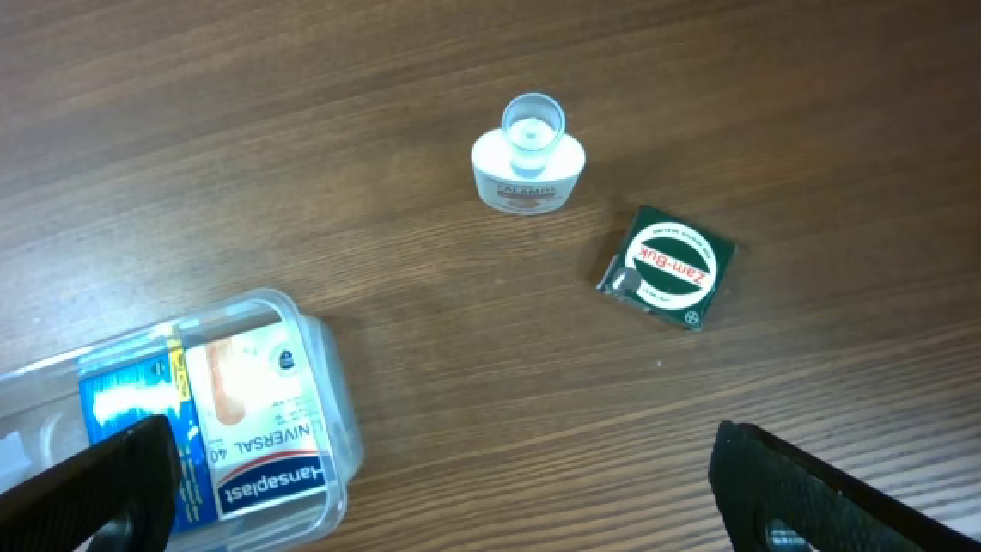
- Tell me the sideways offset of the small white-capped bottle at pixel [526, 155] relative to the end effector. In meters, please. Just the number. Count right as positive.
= 0.033
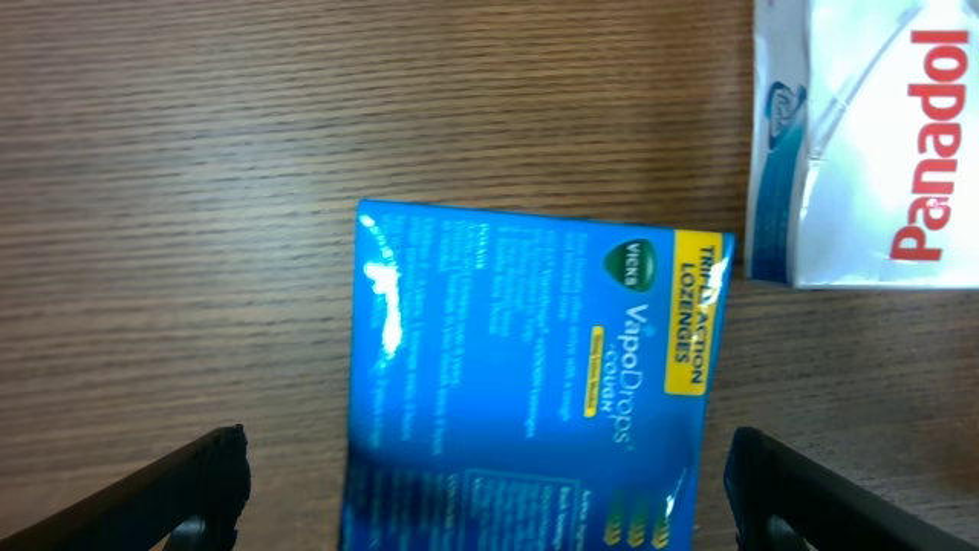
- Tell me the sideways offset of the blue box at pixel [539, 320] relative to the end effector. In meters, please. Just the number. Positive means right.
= 0.011
